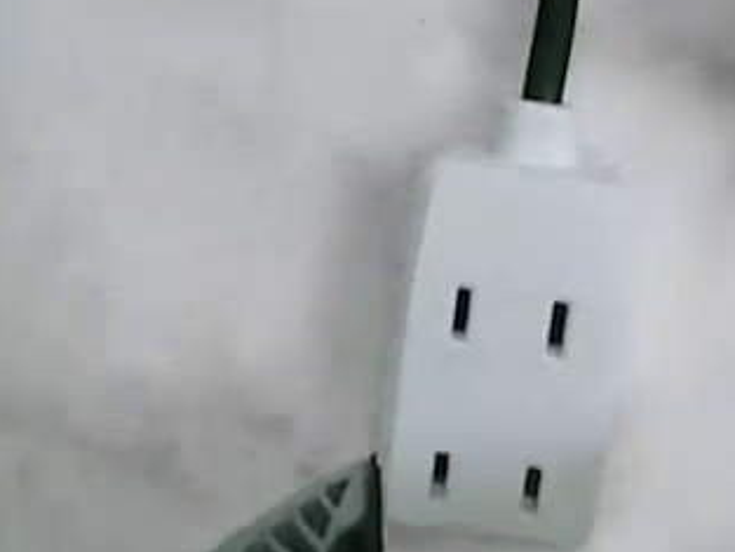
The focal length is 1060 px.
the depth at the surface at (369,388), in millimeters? 159
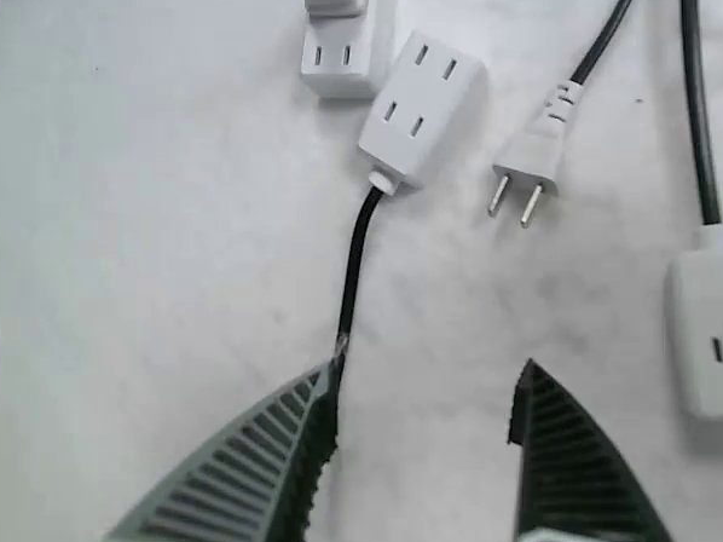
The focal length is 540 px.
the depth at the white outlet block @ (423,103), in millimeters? 191
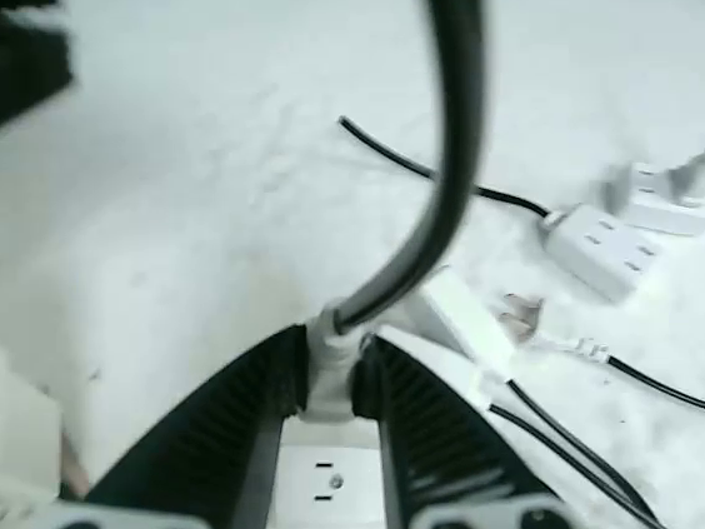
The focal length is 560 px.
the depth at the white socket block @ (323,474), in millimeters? 218
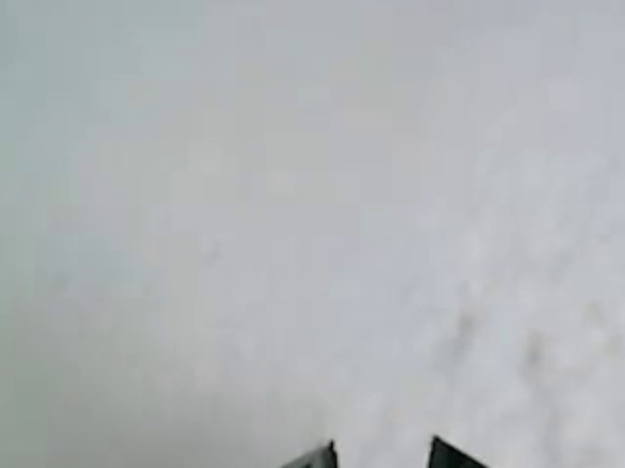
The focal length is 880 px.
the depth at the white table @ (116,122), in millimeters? 314
